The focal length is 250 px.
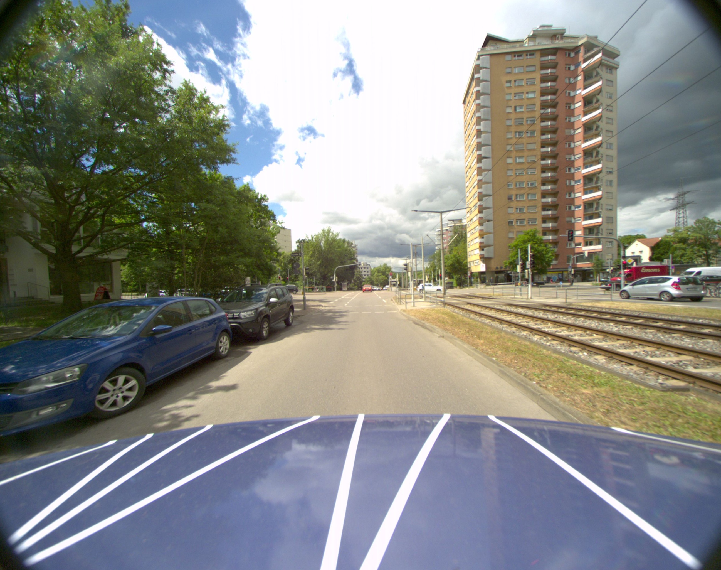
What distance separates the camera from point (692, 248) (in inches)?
3011

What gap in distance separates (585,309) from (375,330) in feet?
38.5

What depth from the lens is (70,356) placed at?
317 cm

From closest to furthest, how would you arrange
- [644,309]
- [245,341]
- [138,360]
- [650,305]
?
[138,360] < [245,341] < [644,309] < [650,305]

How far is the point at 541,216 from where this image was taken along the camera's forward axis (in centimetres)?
5599

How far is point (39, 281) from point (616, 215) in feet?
299

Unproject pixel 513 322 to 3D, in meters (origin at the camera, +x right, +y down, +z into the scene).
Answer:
(6.37, 1.45, 10.67)

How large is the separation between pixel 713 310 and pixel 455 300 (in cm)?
1238

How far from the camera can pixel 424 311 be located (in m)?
13.4

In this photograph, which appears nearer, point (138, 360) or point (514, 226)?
point (138, 360)

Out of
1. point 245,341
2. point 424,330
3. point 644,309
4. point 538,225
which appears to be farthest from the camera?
point 538,225

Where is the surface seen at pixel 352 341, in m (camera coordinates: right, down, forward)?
(-0.30, 1.61, 7.63)

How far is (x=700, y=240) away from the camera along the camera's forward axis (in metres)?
76.0

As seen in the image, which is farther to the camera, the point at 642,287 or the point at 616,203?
the point at 616,203

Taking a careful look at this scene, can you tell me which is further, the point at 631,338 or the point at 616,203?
the point at 616,203

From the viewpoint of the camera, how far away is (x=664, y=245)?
53.4 m

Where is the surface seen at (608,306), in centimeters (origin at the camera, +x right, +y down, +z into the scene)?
(1280, 95, 1316)

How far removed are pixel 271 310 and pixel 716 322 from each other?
47.6 ft

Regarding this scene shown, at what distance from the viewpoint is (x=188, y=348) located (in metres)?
4.54

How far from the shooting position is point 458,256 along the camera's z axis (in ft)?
224

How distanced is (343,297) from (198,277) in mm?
19810

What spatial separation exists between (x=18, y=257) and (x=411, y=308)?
25.1 metres

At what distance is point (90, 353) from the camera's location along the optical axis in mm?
3232
